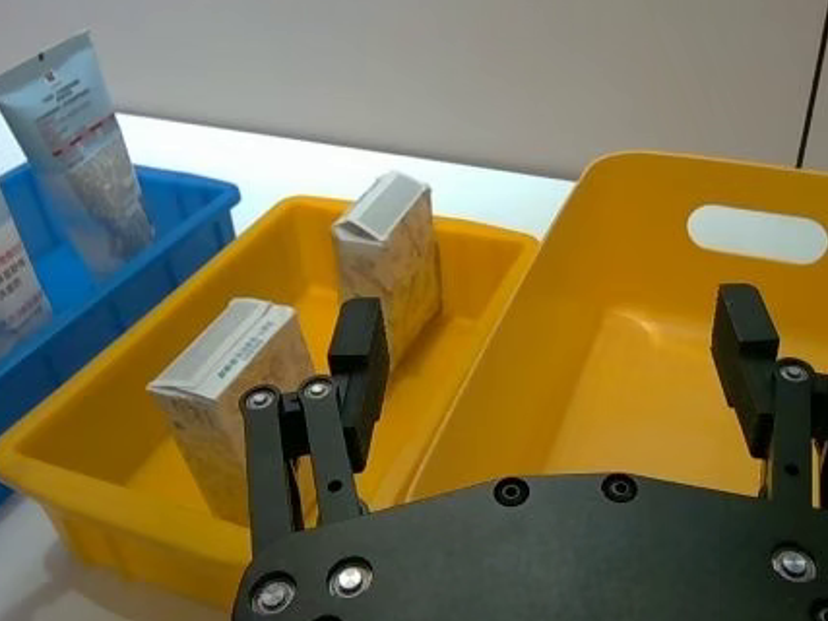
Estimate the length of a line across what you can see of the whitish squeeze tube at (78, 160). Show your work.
Physical size: about 5.5 cm
Opposite edges: (41, 181), (123, 136)
Size in pixels = sqrt((123 - 41)^2 + (181 - 136)^2) = 94 px
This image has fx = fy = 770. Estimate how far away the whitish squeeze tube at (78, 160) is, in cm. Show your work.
Distance = focal length * physical size / size in pixels = 770 * 5.5 / 94 = 45.1 cm
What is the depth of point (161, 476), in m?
0.399
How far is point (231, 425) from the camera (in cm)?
31.4
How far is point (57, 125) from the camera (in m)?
0.441
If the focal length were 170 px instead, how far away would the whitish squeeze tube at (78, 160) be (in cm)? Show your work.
Distance = focal length * physical size / size in pixels = 170 * 5.5 / 94 = 9.9 cm
